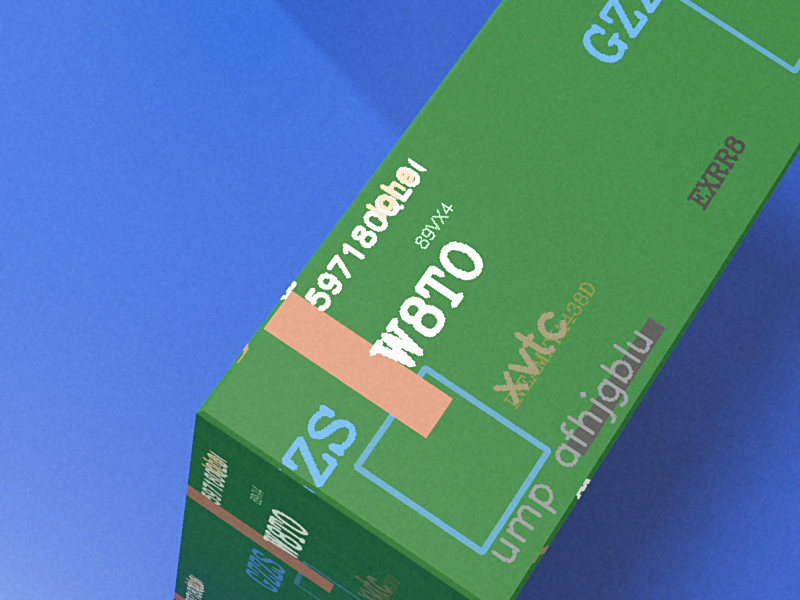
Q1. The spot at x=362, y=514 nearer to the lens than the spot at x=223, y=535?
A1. yep

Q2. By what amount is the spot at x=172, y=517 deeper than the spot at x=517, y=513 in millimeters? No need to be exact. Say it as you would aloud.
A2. two hundred six millimetres

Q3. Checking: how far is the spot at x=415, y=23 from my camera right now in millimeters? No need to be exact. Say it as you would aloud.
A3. five hundred sixty-four millimetres

